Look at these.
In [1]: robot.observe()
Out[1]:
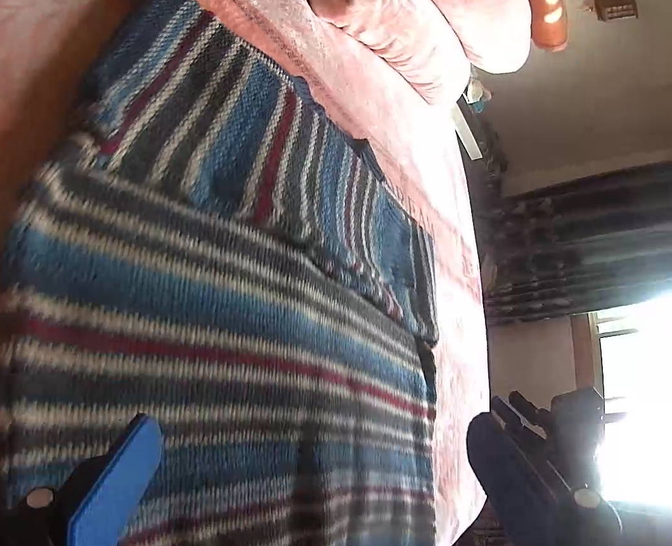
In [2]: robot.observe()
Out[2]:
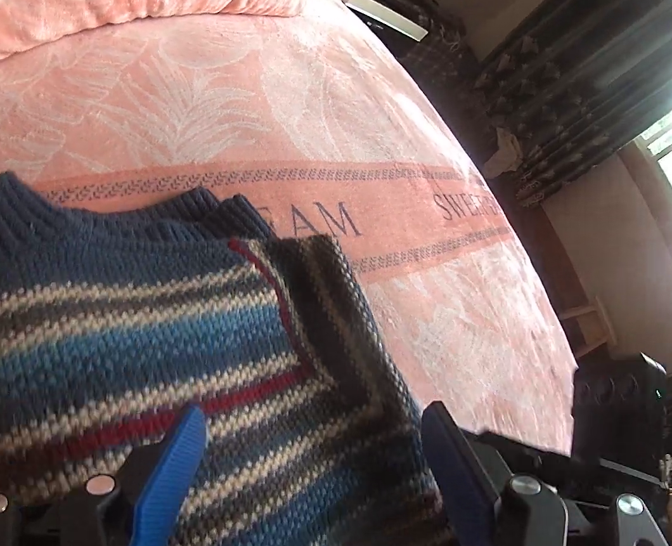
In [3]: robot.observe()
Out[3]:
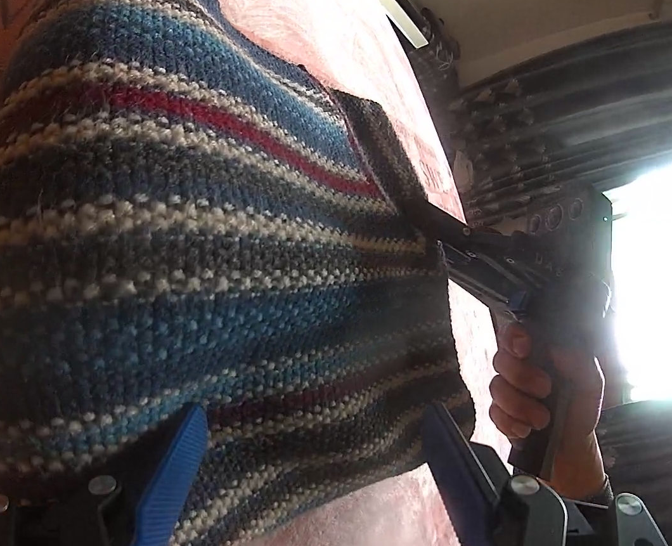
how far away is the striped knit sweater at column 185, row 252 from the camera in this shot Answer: roughly 0.095 metres
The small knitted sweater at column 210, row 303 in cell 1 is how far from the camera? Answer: roughly 0.237 metres
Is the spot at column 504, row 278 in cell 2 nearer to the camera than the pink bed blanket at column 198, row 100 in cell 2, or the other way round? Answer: the pink bed blanket at column 198, row 100 in cell 2
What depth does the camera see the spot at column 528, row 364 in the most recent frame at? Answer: roughly 0.212 metres
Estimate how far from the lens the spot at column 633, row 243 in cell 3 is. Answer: roughly 1.944 metres
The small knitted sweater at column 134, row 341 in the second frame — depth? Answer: roughly 0.140 metres
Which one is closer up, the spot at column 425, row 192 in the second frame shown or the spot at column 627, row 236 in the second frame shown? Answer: the spot at column 425, row 192 in the second frame shown
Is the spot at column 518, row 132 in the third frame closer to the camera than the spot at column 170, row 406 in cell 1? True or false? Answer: false
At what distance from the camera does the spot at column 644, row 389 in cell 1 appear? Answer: roughly 2.004 metres
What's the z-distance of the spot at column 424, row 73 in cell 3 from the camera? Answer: roughly 2.065 metres
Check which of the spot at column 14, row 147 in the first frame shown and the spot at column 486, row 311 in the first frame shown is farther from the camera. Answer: the spot at column 486, row 311 in the first frame shown
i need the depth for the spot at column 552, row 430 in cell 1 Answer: roughly 0.382 metres
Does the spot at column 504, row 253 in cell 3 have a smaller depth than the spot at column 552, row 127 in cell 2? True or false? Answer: true
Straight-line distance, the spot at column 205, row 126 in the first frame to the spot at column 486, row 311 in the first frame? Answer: roughly 2.637 metres
